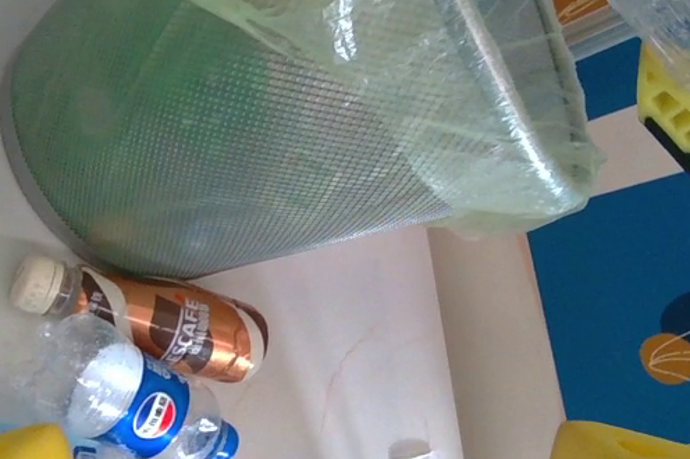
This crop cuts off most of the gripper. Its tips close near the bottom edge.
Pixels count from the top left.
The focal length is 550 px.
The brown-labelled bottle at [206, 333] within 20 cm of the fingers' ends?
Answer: Nope.
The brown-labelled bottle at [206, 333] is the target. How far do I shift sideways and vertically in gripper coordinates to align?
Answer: Left by 6.4 cm, down by 13.0 cm.
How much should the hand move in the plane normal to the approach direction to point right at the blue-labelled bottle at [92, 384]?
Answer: Left by 11.0 cm, down by 11.2 cm.
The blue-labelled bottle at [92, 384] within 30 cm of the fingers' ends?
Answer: Yep.
